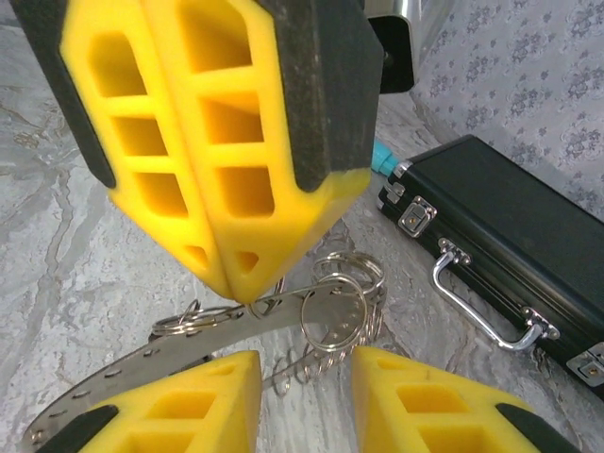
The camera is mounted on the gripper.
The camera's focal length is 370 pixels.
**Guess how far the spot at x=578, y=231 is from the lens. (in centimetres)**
39.4 cm.

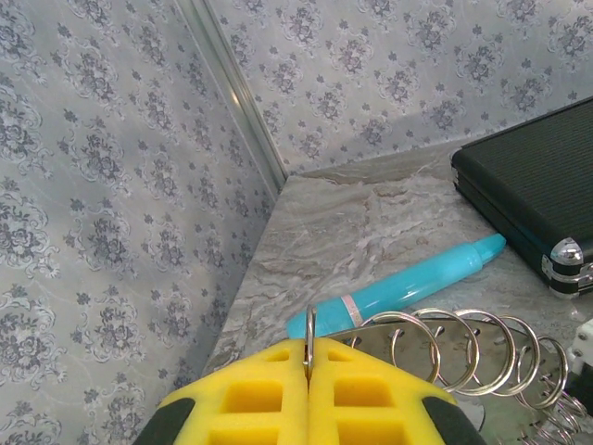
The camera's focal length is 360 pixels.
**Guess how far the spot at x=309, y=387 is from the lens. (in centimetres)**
6.7 cm.

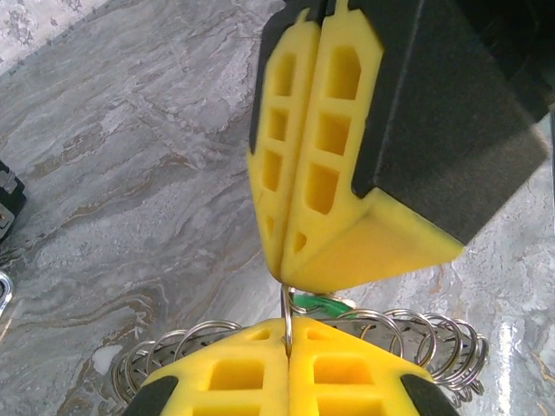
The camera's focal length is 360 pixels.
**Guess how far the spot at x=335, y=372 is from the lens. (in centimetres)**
7.2 cm.

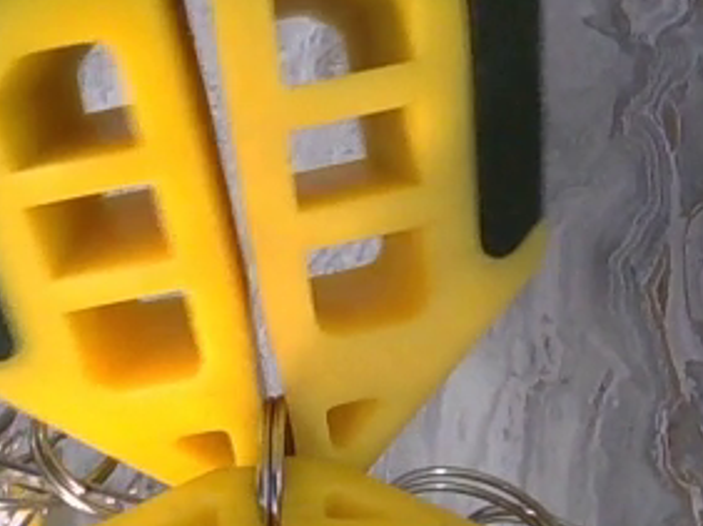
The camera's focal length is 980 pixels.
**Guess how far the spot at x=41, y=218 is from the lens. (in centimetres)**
8.0 cm.

